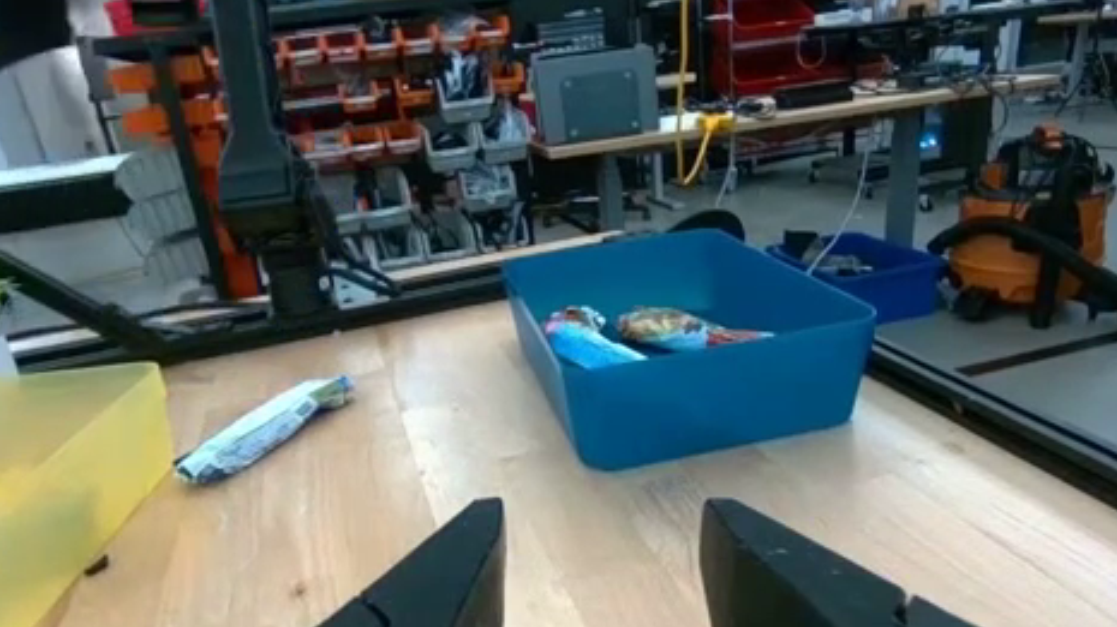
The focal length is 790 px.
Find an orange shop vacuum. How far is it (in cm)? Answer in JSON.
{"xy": [1024, 243], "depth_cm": 234.5}
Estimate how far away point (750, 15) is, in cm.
350.6
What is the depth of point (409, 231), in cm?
216.2
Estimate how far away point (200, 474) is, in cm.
48.8
